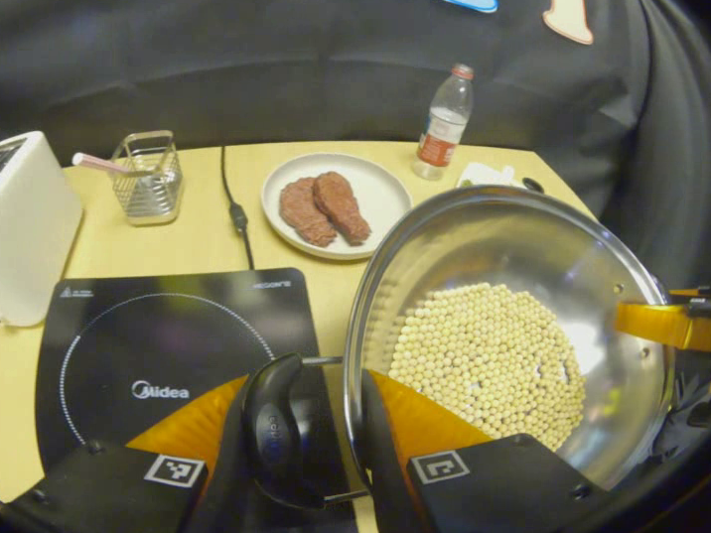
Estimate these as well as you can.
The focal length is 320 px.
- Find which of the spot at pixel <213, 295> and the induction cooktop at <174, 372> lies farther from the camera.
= spot at pixel <213, 295>
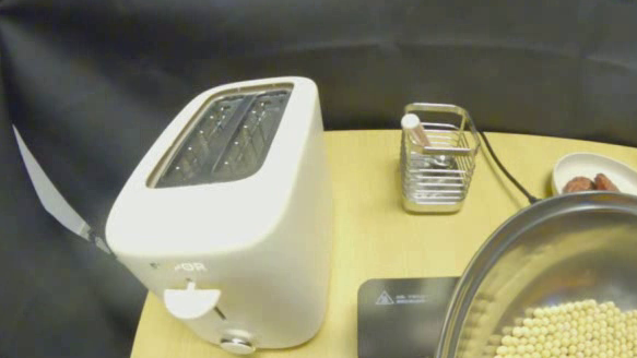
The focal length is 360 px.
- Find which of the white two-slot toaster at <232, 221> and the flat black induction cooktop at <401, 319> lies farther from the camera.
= flat black induction cooktop
